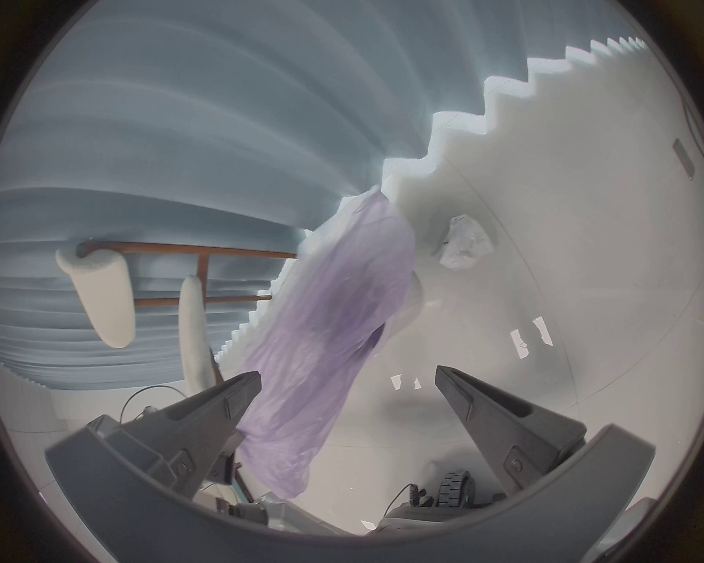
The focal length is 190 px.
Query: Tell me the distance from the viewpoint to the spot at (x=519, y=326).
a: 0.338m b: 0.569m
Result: a: 0.338m
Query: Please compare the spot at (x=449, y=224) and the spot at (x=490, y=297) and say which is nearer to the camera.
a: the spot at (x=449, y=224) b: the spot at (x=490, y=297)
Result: b: the spot at (x=490, y=297)
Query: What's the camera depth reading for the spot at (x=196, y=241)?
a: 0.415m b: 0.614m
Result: a: 0.415m
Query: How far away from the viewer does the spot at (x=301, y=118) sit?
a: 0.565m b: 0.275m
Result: b: 0.275m
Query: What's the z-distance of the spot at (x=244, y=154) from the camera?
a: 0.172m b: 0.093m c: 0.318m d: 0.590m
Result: c: 0.318m
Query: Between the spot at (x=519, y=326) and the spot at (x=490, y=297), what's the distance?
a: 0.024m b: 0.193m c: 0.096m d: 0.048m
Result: c: 0.096m
